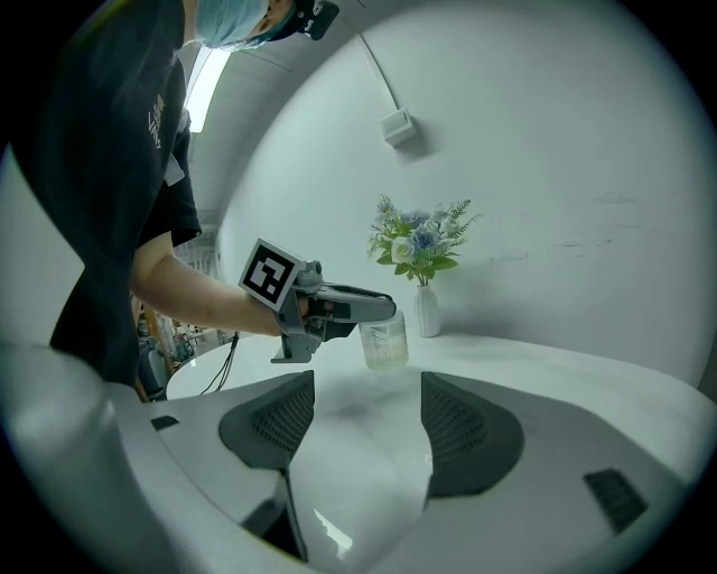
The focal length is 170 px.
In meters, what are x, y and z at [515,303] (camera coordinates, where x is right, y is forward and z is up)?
(0.356, 0.306, -0.037)

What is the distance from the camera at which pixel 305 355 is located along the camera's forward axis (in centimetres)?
21.5

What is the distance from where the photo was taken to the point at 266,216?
3.388ft

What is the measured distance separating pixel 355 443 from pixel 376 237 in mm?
377

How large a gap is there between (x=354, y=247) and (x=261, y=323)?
45.1 cm

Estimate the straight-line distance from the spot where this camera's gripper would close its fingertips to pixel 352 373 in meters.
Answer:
0.258

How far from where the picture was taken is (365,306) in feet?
0.687

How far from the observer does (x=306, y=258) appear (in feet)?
2.575

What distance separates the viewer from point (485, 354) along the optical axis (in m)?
0.273

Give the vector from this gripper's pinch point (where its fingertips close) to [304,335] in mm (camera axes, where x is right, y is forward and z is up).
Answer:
(-67, 104, -11)

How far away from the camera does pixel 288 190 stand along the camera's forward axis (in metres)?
0.815

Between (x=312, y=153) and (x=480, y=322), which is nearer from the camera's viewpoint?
(x=480, y=322)

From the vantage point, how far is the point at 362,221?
21.56 inches

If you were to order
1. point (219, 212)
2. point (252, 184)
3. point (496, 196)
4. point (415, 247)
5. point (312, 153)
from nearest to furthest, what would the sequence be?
point (415, 247) < point (496, 196) < point (312, 153) < point (252, 184) < point (219, 212)

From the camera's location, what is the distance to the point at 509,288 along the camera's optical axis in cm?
31.3

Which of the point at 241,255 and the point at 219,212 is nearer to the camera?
the point at 241,255

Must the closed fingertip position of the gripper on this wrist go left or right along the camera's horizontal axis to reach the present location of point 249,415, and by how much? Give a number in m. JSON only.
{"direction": "left", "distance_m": 0.037}

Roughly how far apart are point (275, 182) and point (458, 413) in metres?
1.256

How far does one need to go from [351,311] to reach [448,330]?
0.330 metres

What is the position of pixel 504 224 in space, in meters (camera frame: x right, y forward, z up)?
(0.324, 0.299, 0.140)

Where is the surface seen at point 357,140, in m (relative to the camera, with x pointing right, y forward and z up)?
(-0.009, 0.493, 0.522)

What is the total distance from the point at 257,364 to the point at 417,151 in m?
0.758

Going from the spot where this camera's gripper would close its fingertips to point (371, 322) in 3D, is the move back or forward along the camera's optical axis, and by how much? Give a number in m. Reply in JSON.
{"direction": "forward", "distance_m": 0.108}

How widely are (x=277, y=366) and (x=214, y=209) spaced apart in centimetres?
337.1

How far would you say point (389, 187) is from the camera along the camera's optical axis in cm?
46.3

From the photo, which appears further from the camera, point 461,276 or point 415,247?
point 461,276

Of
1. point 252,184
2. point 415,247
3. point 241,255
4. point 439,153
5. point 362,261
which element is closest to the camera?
point 415,247
